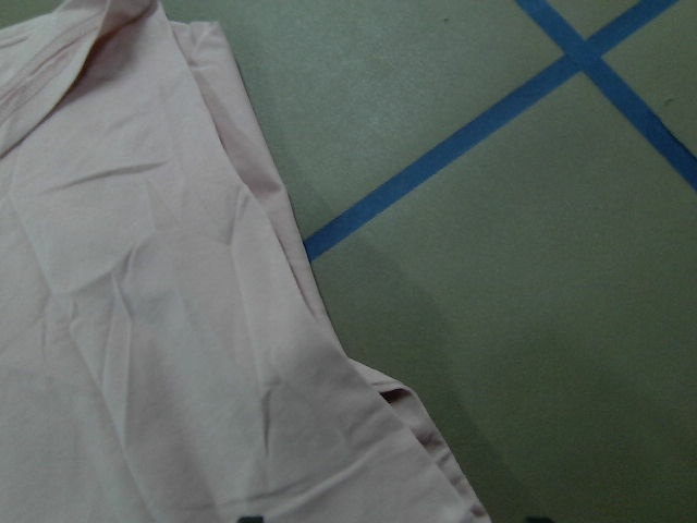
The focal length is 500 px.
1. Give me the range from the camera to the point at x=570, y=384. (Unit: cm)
19.1 cm
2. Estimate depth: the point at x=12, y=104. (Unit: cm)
26.4 cm
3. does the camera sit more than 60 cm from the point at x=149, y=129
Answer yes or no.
No
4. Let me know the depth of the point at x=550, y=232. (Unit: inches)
8.0 in
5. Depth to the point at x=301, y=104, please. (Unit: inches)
9.3 in
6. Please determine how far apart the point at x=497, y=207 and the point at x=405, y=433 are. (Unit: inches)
3.9 in
